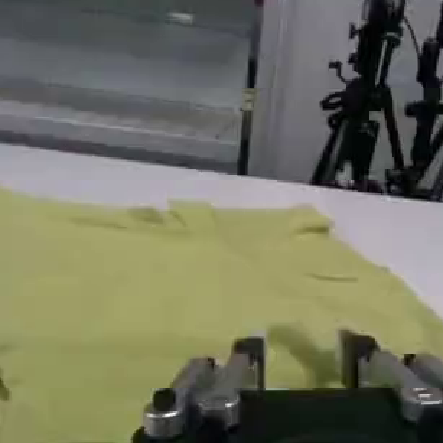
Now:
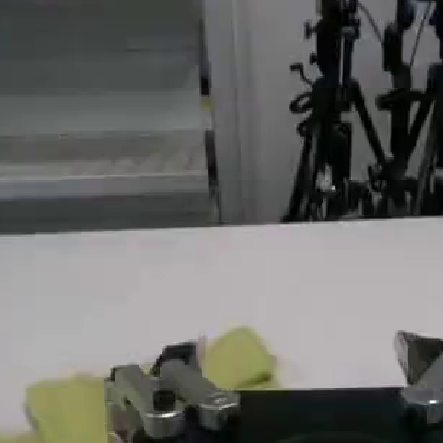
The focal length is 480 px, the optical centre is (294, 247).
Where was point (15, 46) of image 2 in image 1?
[71, 0]
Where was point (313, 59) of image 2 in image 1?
[352, 60]
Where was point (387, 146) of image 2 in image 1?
[407, 153]
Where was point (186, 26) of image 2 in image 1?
[237, 10]
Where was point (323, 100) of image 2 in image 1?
[356, 98]
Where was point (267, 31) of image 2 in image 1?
[310, 29]
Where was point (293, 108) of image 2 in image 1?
[324, 105]
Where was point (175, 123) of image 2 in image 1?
[208, 100]
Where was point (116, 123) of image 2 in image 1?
[152, 89]
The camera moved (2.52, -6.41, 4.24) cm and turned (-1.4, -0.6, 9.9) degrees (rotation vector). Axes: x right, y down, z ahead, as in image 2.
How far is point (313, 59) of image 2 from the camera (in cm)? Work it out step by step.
Match in image 1: (352, 60)
Lens distortion: small
Corrected for the turn = (352, 60) rotated by (1.4, 0.6, -9.9) degrees = (323, 38)
Shift in y = 38 - 59 = -21 px
Pixels from centre = 38 - 247 = -209 px
Depth = (focal length · move down - pixels from centre · move ahead) / shift = (480 · (-6.41) - (-209) · 4.24) / (-21) = (-3076.8 - (-886.16)) / (-21) = -2190.64 / (-21) = 104.3 cm
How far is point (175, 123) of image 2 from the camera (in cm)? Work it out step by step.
Match in image 1: (208, 100)
Lens distortion: small
Corrected for the turn = (208, 100) rotated by (1.4, 0.6, -9.9) degrees = (187, 104)
Shift in y = 104 - 123 = -19 px
Pixels from centre = 104 - 247 = -143 px
Depth = (focal length · move down - pixels from centre · move ahead) / shift = (480 · (-6.41) - (-143) · 4.24) / (-19) = (-3076.8 - (-606.32)) / (-19) = -2470.48 / (-19) = 130.0 cm
